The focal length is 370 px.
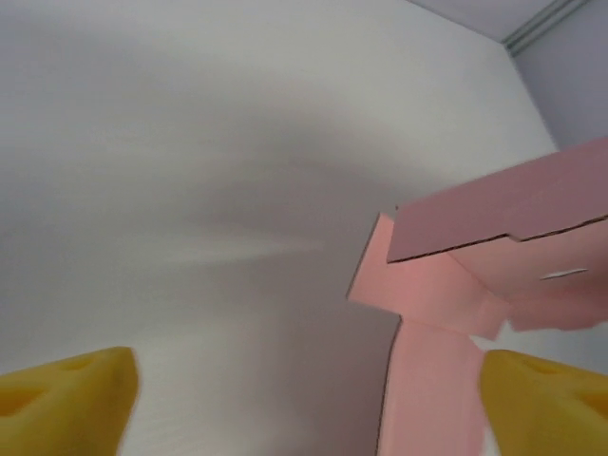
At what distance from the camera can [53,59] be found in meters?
0.215

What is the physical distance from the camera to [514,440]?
7.9cm

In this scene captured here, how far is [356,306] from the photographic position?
0.267 meters

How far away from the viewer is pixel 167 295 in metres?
0.200

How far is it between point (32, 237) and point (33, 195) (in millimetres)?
22

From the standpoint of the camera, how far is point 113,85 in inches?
9.02

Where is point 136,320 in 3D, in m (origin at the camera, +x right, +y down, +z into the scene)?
(-0.083, 0.047, 0.187)

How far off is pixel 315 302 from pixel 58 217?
156 millimetres

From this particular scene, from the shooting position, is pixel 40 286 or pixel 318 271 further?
pixel 318 271

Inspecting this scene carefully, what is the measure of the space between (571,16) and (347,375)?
745 millimetres

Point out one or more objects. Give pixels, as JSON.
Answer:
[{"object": "paper box", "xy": [503, 228]}]

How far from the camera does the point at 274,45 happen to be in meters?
0.325

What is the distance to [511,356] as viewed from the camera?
82 millimetres

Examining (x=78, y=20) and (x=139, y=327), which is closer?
(x=139, y=327)

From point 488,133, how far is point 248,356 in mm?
446

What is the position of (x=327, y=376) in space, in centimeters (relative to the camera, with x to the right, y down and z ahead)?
(1.7, 9.3, 23.3)

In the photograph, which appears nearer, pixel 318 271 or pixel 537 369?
pixel 537 369

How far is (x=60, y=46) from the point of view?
0.722 ft
